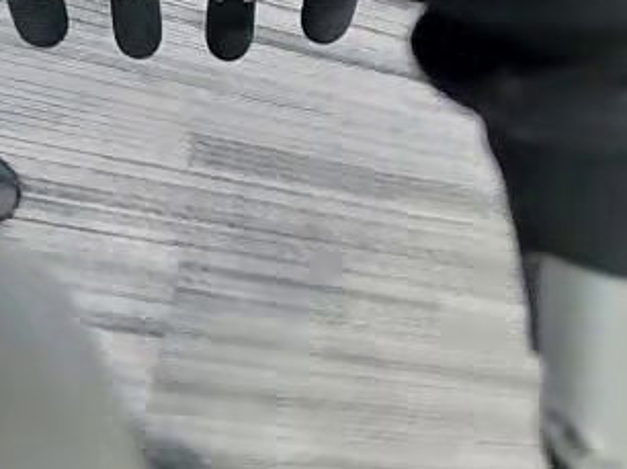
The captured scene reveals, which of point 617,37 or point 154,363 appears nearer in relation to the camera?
point 617,37

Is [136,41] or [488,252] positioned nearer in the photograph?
[136,41]

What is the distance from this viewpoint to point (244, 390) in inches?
27.47

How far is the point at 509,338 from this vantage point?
786 mm

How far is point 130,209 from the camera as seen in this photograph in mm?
611

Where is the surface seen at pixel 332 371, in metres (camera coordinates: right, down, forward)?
(0.019, 0.150, 0.725)

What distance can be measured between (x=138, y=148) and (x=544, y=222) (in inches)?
22.19

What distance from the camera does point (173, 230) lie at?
62.9 cm

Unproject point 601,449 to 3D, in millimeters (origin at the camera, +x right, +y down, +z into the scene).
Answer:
(36, 27, 91)

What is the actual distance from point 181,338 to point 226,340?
48mm

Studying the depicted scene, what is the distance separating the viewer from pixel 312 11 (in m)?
0.179

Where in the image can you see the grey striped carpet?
(375,340)

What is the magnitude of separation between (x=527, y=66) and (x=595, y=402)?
0.044m

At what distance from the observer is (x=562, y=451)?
0.323ft

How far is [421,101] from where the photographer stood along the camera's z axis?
2.223 feet

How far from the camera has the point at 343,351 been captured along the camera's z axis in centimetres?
72.2

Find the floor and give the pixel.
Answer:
(375, 279)

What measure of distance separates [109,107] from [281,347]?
1.019ft
